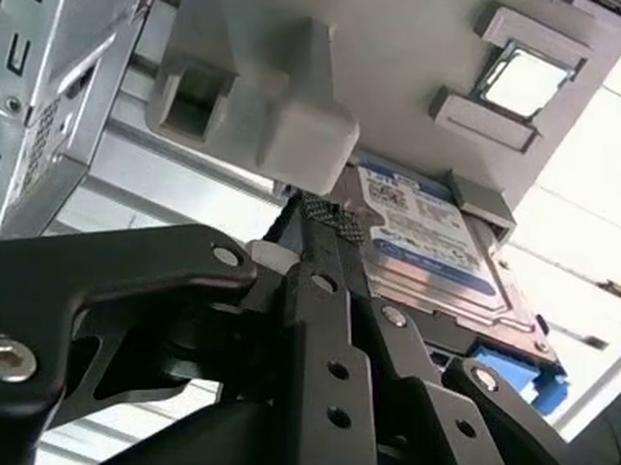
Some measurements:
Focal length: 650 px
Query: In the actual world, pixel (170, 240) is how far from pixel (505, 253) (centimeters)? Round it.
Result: My estimate is 33cm.
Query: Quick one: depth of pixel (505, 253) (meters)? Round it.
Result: 0.41m.
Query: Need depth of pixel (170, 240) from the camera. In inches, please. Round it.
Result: I'd say 4in.
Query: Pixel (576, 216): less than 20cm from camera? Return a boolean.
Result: False
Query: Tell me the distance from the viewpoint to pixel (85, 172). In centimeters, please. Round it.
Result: Roughly 37cm from the viewpoint.
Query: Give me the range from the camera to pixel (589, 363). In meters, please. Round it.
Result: Looks like 0.45m.
